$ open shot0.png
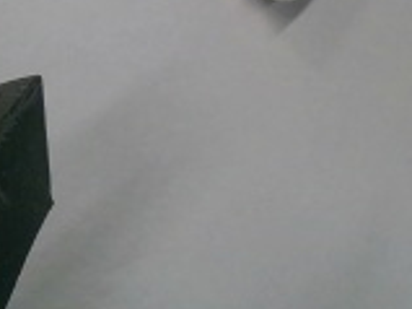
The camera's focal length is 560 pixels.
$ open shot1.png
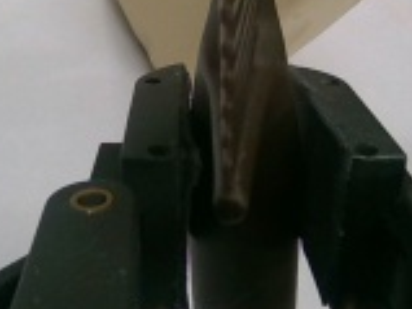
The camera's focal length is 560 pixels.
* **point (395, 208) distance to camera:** 7.7 cm
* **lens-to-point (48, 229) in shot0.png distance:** 14.8 cm
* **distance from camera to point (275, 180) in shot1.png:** 8.8 cm
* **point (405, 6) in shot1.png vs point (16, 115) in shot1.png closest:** Point (16, 115) in shot1.png
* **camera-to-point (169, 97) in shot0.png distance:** 18.0 cm
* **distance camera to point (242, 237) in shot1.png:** 8.8 cm
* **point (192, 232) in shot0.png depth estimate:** 16.4 cm
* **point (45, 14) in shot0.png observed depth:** 17.5 cm
